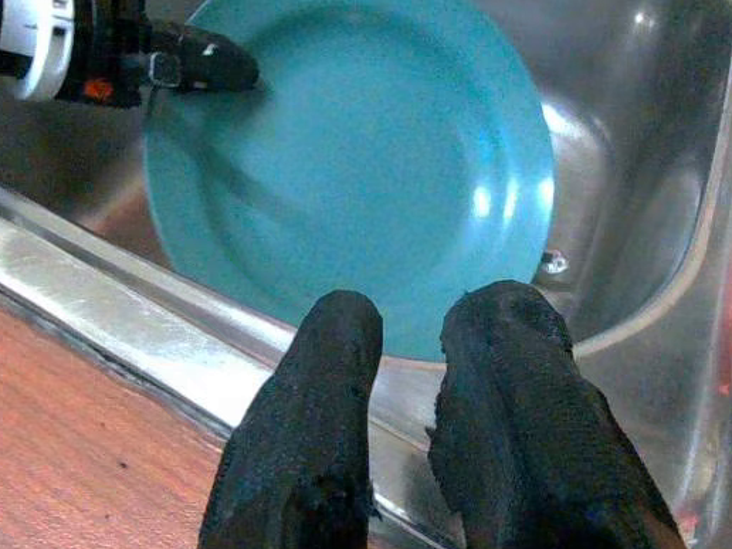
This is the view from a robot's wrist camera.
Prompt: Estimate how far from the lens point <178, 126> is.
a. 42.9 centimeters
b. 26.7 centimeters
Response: b. 26.7 centimeters

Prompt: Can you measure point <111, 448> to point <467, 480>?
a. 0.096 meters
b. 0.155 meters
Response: a. 0.096 meters

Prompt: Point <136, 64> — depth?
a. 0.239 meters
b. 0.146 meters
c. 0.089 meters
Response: a. 0.239 meters

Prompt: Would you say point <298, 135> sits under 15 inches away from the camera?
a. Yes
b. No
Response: a. Yes

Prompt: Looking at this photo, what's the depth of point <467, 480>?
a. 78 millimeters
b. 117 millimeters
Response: a. 78 millimeters

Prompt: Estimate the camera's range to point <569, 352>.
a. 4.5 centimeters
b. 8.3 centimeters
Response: b. 8.3 centimeters

